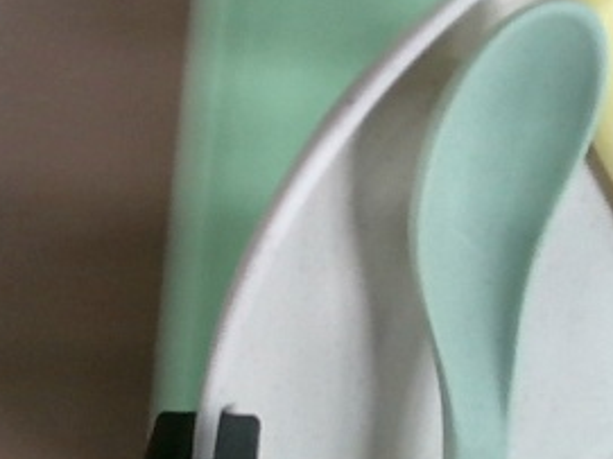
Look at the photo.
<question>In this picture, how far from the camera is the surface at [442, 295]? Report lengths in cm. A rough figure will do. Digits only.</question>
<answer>17</answer>
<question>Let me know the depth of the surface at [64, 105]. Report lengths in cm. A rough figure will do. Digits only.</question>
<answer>25</answer>
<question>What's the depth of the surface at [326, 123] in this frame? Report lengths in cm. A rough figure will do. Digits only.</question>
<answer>15</answer>
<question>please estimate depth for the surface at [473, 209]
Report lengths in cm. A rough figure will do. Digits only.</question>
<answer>17</answer>
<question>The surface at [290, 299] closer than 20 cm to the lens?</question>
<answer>Yes</answer>
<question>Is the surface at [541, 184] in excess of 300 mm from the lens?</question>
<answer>No</answer>
